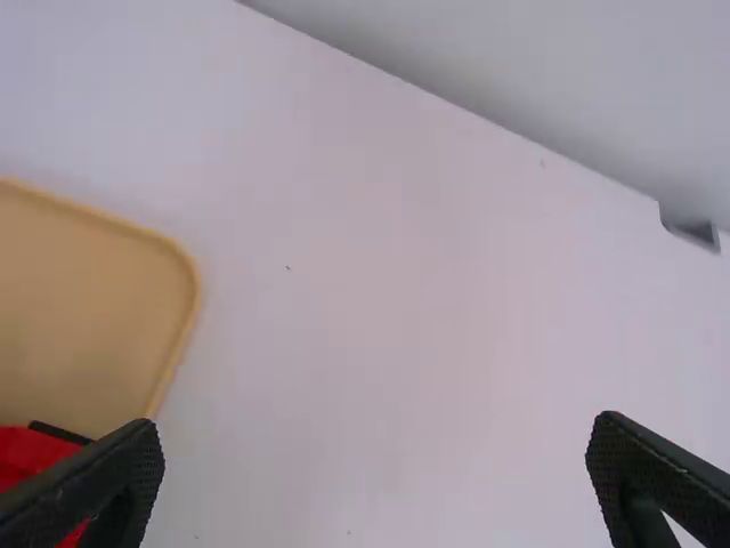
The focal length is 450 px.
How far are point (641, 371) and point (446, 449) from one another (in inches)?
6.57

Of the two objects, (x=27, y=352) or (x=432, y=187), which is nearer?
(x=27, y=352)

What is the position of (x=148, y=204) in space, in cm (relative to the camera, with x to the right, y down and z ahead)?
(-12.3, -4.0, 24.0)

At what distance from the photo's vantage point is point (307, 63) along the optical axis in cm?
32.2

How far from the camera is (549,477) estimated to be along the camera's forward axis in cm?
25.6

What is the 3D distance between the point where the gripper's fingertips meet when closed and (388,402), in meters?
0.15

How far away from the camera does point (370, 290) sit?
265mm

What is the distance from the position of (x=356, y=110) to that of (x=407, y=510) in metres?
0.26

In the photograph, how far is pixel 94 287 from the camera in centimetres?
21.2

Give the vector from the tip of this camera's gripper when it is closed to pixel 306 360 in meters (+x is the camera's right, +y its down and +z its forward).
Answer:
(-0.037, 0.009, 0.141)

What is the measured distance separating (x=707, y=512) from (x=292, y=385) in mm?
189

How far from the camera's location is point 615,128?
1.235ft

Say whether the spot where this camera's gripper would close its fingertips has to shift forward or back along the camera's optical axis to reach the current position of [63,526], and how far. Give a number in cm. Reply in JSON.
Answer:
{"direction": "back", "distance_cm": 2.9}

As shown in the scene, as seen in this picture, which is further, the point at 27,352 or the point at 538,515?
the point at 538,515

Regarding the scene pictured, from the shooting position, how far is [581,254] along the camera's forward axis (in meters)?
0.34

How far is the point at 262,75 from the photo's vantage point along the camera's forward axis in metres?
0.30

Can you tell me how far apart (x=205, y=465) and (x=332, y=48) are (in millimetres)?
298

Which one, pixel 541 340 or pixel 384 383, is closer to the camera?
pixel 384 383

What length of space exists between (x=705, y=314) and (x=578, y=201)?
0.14 meters

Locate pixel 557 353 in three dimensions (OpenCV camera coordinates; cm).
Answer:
(12.0, 4.9, 29.3)

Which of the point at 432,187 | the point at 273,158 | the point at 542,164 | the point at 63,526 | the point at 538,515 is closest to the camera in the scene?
the point at 63,526

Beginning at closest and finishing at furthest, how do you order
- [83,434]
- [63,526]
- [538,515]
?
[63,526], [83,434], [538,515]

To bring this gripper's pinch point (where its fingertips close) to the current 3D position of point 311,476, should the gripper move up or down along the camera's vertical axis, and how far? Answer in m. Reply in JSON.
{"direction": "down", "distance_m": 0.061}

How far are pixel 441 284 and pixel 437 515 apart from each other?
0.13m

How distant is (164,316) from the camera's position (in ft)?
0.71

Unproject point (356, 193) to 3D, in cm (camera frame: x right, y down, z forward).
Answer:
(-1.2, -5.5, 29.0)

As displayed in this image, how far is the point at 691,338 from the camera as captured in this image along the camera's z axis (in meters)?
0.34
